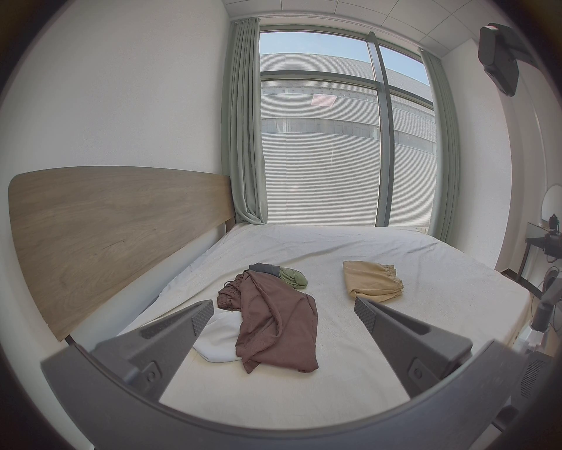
What depth would a depth sensor at the camera report for pixel x=334, y=99? Reply in plain English.
I'd say 129 centimeters.
So how far away from us is pixel x=310, y=133 in this picture? Reply in plain English.
It's 141 centimeters away.
Looking at this photo, is pixel x=204, y=254 farther from the camera than pixel x=359, y=129? Reply YES or NO.
NO
Is pixel x=323, y=240 farther from the camera than pixel x=192, y=182, or is it the other way around? Reply in plain English.
I'd go with pixel x=323, y=240.
